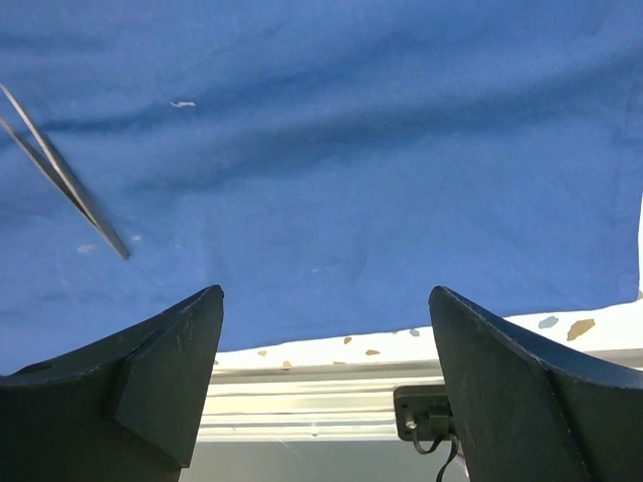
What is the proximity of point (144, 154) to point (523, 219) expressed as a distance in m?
0.240

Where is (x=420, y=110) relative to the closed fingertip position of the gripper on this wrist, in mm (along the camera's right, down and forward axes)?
(49, -89, 57)

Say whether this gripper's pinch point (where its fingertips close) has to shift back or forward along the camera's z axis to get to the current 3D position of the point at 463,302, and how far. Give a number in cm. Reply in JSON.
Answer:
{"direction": "back", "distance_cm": 3.0}

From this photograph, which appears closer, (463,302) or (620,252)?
(463,302)

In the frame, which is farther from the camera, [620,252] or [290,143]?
[620,252]

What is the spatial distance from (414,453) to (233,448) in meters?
0.197

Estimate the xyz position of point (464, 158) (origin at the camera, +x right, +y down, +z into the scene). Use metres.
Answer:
(0.080, -0.053, 0.233)

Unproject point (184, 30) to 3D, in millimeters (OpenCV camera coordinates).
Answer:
(-78, -117, 211)

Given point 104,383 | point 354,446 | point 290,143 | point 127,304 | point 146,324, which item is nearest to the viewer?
point 104,383

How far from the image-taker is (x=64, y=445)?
6.2cm

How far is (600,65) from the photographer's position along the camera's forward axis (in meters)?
0.183

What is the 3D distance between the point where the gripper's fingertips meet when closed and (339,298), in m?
0.151

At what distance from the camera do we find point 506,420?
0.276 feet

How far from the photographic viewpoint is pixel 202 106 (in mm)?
224

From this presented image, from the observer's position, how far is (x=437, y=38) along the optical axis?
7.57 inches

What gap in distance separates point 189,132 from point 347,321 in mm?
177

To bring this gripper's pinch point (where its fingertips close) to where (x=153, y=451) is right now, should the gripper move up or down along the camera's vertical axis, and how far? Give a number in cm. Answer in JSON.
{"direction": "down", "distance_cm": 2.9}

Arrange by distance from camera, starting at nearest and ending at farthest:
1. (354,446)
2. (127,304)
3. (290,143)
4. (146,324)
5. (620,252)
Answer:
(146,324), (290,143), (620,252), (127,304), (354,446)

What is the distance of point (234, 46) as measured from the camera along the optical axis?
0.698ft

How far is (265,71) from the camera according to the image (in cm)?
21.5

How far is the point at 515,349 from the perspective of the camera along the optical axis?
0.084 m

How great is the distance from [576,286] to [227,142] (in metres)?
0.247

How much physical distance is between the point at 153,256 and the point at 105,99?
11.4 centimetres

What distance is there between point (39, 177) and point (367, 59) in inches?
8.84

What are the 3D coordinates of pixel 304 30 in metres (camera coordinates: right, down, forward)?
(-0.013, -0.113, 0.205)

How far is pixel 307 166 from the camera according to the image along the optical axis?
0.243 meters

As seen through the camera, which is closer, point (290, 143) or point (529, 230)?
point (290, 143)
